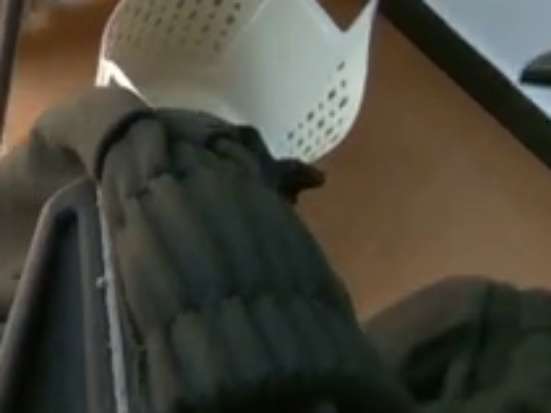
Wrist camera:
<question>Which is the far one, the point at (406, 247) or the point at (202, 9)?</question>
<answer>the point at (406, 247)</answer>
<question>What margin of depth does the point at (319, 213) have over the point at (223, 1)?</question>
<answer>0.25 metres</answer>
<question>Okay, the point at (84, 53) versus the point at (400, 35): which one's closer to the camera?</question>
<answer>the point at (84, 53)</answer>
